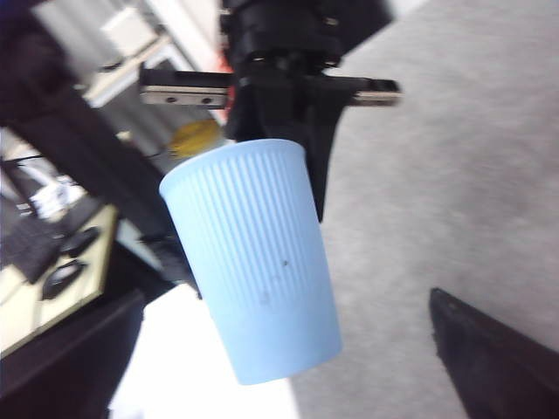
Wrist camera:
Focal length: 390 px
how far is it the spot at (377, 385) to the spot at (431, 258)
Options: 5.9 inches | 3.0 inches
5.9 inches
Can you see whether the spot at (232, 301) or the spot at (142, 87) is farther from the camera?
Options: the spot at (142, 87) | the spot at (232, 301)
the spot at (142, 87)
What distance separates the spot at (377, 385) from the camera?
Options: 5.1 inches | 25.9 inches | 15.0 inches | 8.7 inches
15.0 inches
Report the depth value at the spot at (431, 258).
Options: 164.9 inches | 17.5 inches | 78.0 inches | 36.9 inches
17.5 inches
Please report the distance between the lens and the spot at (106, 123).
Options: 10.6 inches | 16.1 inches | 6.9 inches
16.1 inches
